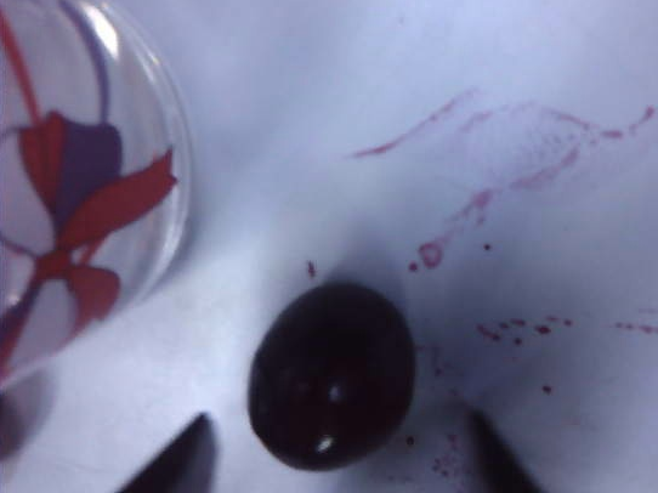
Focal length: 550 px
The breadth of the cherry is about 2.7 centimeters.
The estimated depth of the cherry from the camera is 8.5 centimeters.
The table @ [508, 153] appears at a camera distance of 9.6 centimeters.
